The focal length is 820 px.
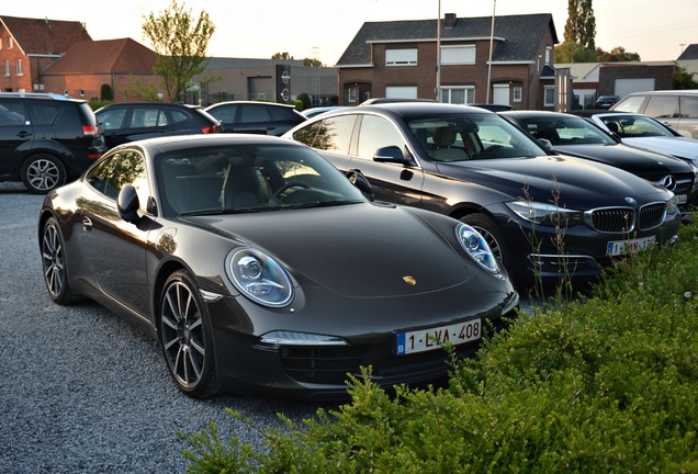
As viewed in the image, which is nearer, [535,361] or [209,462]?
[209,462]

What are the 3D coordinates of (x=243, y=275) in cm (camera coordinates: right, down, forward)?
(-55, 20, 424)

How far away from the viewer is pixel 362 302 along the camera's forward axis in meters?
4.11

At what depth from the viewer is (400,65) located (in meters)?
63.0

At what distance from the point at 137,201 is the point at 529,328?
8.84ft

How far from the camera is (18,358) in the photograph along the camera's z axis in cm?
527

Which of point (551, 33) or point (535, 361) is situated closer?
point (535, 361)

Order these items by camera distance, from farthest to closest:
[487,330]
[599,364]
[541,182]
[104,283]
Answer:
[541,182] > [104,283] > [487,330] > [599,364]

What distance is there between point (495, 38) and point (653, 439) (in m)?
60.6

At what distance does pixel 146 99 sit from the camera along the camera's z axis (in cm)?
5075

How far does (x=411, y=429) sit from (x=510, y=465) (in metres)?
0.45

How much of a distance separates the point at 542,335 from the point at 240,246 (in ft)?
5.58

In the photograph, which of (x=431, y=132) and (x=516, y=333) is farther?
(x=431, y=132)

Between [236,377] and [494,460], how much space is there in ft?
6.35

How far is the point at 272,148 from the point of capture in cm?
569

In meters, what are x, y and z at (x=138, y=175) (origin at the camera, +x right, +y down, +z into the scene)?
(-1.41, -0.42, 5.47)

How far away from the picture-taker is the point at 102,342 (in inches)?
220

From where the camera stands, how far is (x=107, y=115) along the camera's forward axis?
16.3 meters

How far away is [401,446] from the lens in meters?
2.68

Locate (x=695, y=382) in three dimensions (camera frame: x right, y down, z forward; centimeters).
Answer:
(130, 55, 308)

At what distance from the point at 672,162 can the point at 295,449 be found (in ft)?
28.7

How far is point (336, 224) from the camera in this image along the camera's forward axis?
4871 millimetres

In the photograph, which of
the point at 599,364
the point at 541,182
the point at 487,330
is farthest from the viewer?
the point at 541,182
